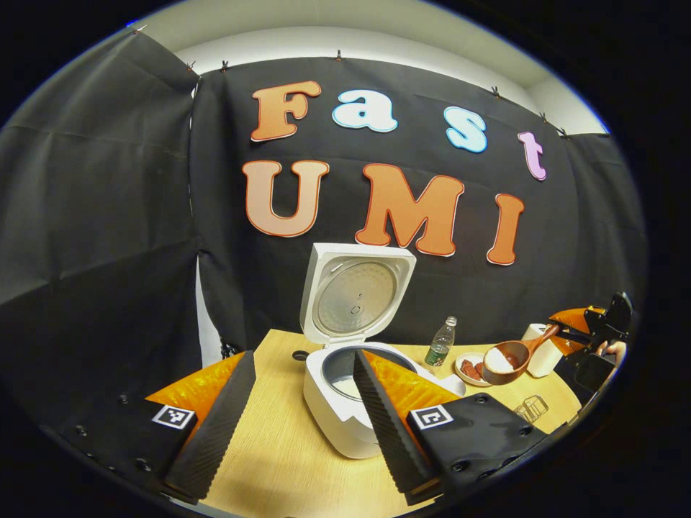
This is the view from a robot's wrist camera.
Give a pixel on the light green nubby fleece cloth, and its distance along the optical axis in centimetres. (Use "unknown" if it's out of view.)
unknown
How far does the white rice cooker lie from the point of view of this shot? (Use "unknown" if it's out of view.)
29.3cm
